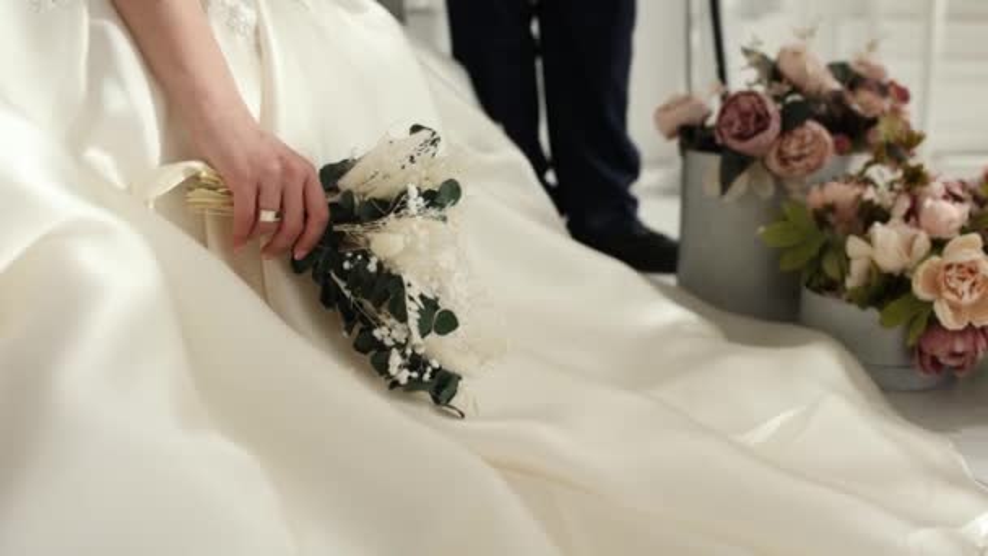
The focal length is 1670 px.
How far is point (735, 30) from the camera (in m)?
3.865
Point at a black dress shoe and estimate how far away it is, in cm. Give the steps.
Pixel: (632, 246)
Edges: (569, 230), (678, 259)
Apparent size = sqrt((678 - 569)^2 + (259 - 230)^2) = 113 px
Real size ≈ 20.1 cm
Distance from the camera = focal length * real size / apparent size = 1670 * 20.1 / 113 = 297.1 cm
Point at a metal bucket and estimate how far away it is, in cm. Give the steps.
Pixel: (732, 247)
Edges: (684, 153), (769, 319)
Apparent size = sqrt((769 - 684)^2 + (319 - 153)^2) = 186 px
Real size ≈ 28.6 cm
Distance from the camera = focal length * real size / apparent size = 1670 * 28.6 / 186 = 256.8 cm
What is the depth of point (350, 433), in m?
1.584
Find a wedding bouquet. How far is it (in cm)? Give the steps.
Pixel: (385, 259)
Edges: (346, 161), (460, 415)
Apparent size = sqrt((460 - 346)^2 + (415 - 161)^2) = 278 px
Real size ≈ 28.6 cm
Distance from the camera = focal length * real size / apparent size = 1670 * 28.6 / 278 = 171.8 cm
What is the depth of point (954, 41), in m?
3.580
